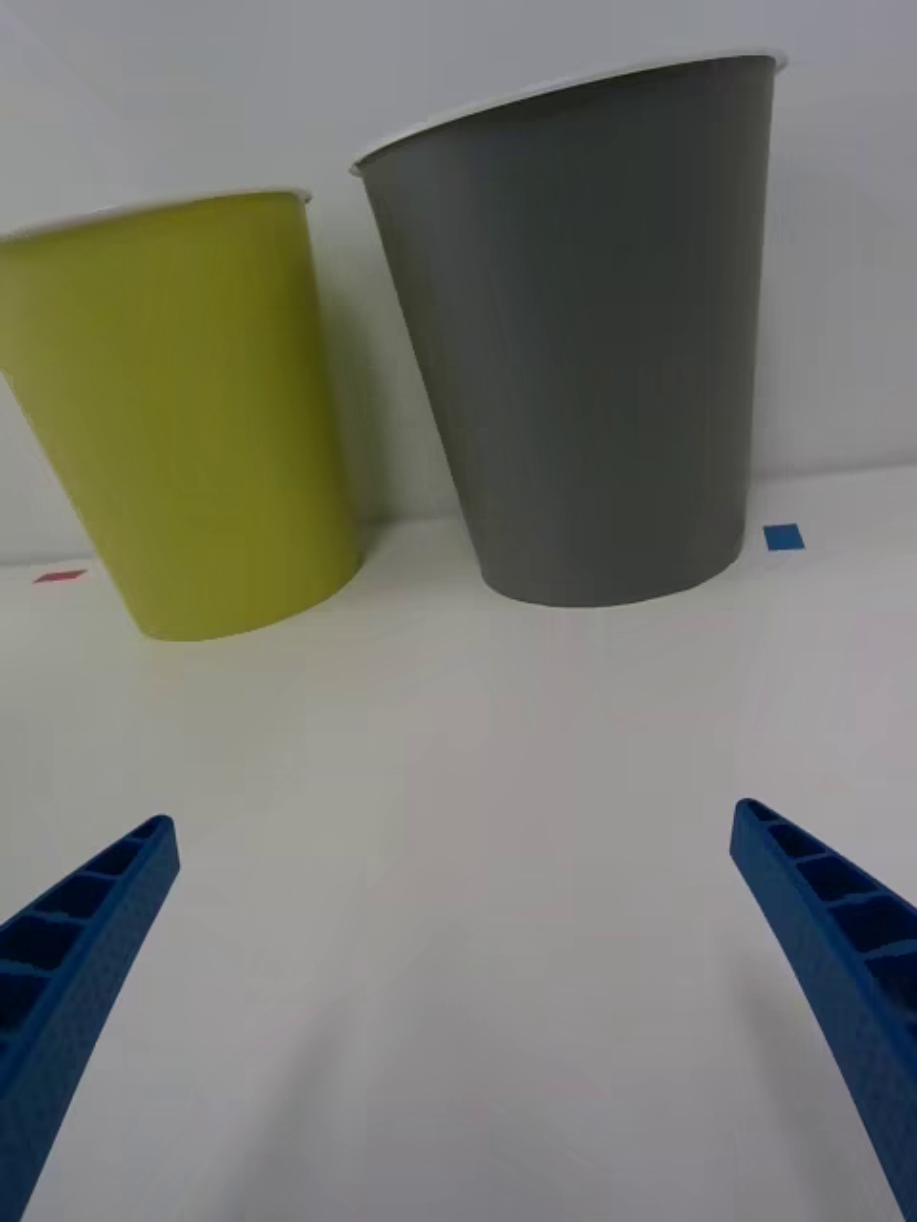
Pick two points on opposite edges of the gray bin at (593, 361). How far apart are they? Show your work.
Actual size ≈ 23.5 cm
Opposite edges: (559, 82), (700, 582)
Size in the image = √((700 − 559)² + (582 − 82)²) = 520 px
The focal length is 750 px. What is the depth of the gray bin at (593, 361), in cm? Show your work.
Distance from the camera = focal length × actual size / size in the image = 750 × 23.5 / 520 = 33.9 cm
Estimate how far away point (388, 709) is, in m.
0.34
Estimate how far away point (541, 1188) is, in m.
0.16
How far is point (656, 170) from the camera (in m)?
0.29
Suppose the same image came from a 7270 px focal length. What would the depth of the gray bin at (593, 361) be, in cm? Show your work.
Distance from the camera = focal length × actual size / size in the image = 7270 × 23.5 / 520 = 328.5 cm
